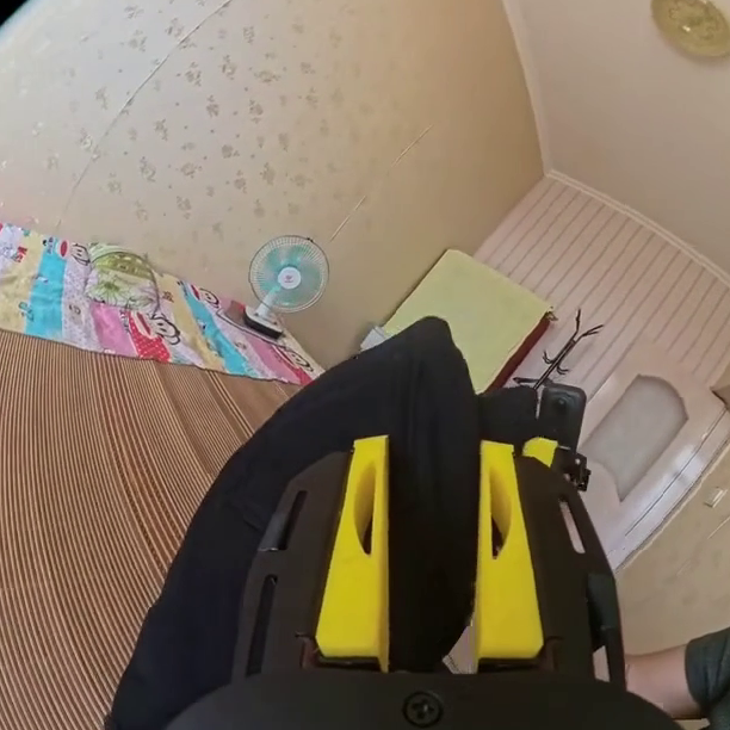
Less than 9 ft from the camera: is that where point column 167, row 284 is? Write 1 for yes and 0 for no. 1
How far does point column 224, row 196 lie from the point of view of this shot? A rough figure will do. I'd say 6 ft.
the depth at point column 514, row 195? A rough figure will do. About 9 ft from the camera.
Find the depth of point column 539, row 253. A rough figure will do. Roughly 9 ft.
